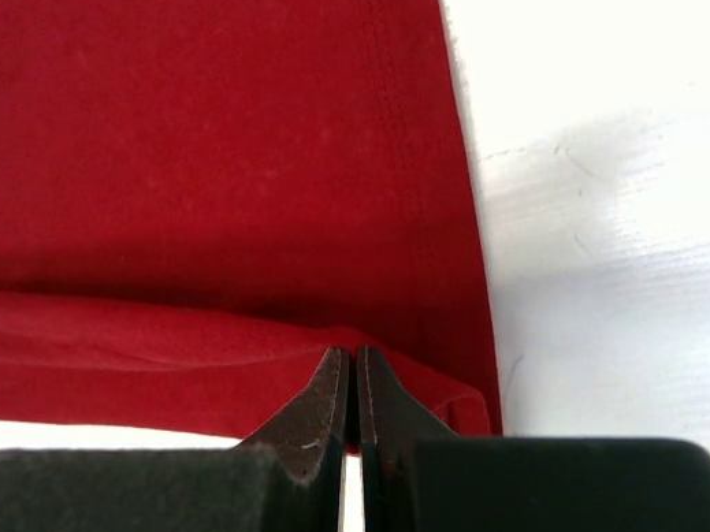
What's the straight distance from the spot at pixel (182, 304) over to the spot at pixel (196, 0)? Give it in cm.
=> 11 cm
Is it more than 20 cm from the camera to the spot at pixel (23, 408)? Return a boolean.
=> True
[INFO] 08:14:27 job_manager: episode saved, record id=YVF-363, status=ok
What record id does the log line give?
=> YVF-363
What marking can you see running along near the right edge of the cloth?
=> Faint lines of stitching run parallel to the edge.
Hey, which is nearer the camera, the spot at pixel (657, 287) or the spot at pixel (326, 222)?
=> The spot at pixel (657, 287)
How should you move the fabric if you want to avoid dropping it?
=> Keep the jaws closed and move slowly.
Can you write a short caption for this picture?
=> A robot gripper pinches the edge of a red cloth lying on a white surface.
From this vantage point, how far off is the point at (174, 116)? Give it in cm.
=> 20 cm
